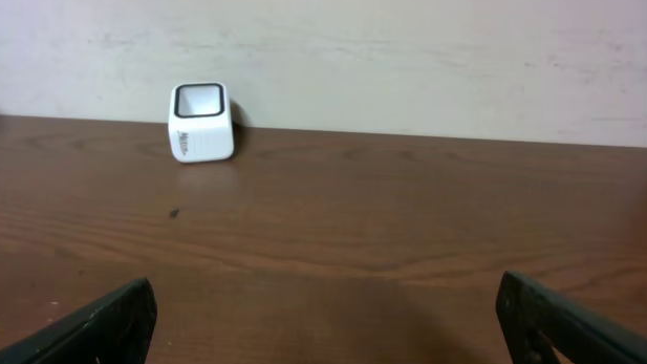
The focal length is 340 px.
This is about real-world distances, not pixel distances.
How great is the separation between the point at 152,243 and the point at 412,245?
0.269 m

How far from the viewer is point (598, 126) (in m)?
0.555

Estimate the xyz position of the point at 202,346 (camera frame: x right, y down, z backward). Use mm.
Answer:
(-91, 124, -255)

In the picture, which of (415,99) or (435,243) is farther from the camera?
(415,99)

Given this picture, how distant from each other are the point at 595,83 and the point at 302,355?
0.581m

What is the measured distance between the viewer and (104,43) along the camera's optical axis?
548 mm

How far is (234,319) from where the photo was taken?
0.276 metres

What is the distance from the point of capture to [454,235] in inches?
14.67

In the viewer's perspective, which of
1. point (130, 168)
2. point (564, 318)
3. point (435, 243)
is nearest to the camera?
point (564, 318)

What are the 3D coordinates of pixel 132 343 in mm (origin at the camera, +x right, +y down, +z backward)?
(-48, 41, -85)

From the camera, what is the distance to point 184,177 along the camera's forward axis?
0.457m

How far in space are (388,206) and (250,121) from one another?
0.310 meters

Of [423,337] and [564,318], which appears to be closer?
[564,318]

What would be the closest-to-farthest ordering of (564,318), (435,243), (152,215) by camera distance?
(564,318)
(435,243)
(152,215)

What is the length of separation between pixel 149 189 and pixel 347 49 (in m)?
0.349

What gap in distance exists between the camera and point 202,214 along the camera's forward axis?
0.391m

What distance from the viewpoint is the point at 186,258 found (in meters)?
0.332

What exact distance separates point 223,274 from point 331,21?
1.281 feet

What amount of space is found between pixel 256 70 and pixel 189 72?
115mm

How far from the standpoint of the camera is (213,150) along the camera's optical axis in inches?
18.85

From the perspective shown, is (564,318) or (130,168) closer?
(564,318)

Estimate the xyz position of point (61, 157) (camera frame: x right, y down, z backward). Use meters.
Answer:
(-0.390, -0.036, -0.497)

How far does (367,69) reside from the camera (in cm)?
53.7
